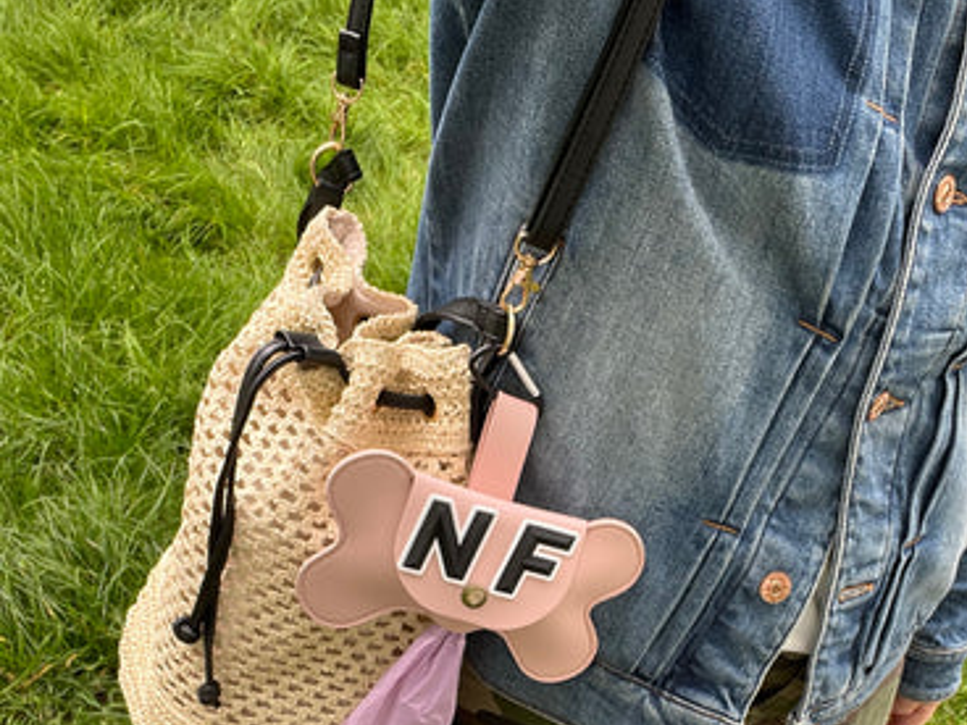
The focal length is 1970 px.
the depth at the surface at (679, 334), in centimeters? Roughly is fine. 106 cm
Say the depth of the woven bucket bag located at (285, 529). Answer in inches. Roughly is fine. 42 in
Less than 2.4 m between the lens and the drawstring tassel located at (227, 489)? yep
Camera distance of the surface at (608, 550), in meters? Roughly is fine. 1.07 m
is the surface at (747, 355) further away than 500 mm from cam yep
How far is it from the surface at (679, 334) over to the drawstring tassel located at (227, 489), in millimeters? 259 mm
